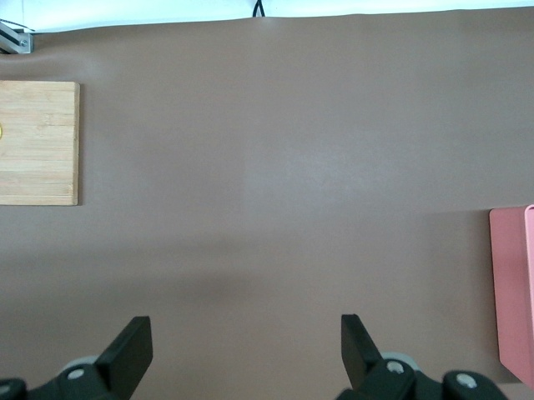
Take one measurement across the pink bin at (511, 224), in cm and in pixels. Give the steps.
Physical span ~ 30.1 cm
Edge pixels: (511, 207), (511, 372)
Span in the image = 372 - 207 = 165 px
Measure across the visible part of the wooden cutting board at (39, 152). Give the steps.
Physical span ~ 23.8 cm
Edge pixels: (39, 82), (39, 204)
Span in the image = 204 - 82 = 122 px
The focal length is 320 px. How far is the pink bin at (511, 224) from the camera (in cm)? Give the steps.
Depth = focal length * physical span / span in the image = 320 * 30.1 / 165 = 58.4 cm
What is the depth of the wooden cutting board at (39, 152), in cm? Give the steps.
Depth = focal length * physical span / span in the image = 320 * 23.8 / 122 = 62.4 cm
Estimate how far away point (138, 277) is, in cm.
63.0
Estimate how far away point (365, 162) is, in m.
0.626
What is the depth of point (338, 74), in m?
0.629
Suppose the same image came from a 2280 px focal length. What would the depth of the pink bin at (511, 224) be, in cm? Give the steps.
Depth = focal length * physical span / span in the image = 2280 * 30.1 / 165 = 415.9 cm
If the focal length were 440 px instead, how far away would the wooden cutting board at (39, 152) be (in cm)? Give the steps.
Depth = focal length * physical span / span in the image = 440 * 23.8 / 122 = 85.8 cm
